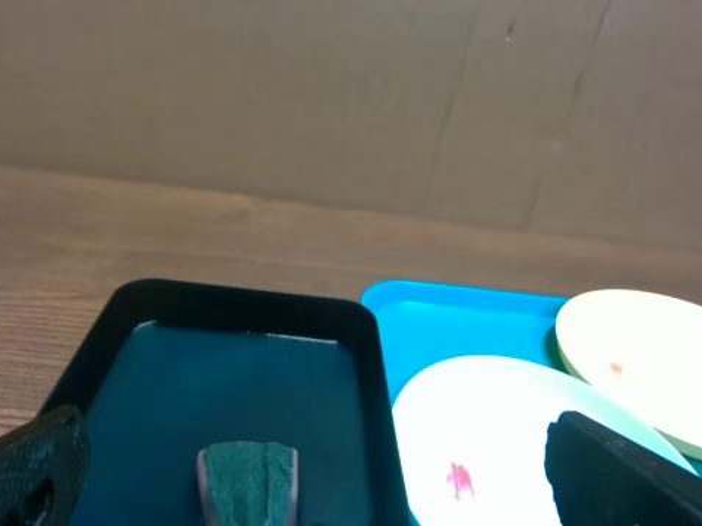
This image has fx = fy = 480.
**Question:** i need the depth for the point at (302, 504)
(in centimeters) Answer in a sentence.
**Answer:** That's 25.3 cm.

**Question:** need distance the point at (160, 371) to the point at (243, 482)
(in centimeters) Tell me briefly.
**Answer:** 12.0 cm

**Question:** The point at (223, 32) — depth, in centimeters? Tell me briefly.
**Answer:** Looks like 51.1 cm.

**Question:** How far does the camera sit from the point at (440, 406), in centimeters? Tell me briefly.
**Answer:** Around 31.9 cm.

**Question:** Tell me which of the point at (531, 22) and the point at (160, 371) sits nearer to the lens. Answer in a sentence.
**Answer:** It's the point at (160, 371).

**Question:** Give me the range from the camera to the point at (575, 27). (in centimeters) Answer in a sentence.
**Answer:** I'd say 53.8 cm.

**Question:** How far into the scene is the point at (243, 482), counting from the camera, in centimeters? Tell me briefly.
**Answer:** Close to 22.8 cm.

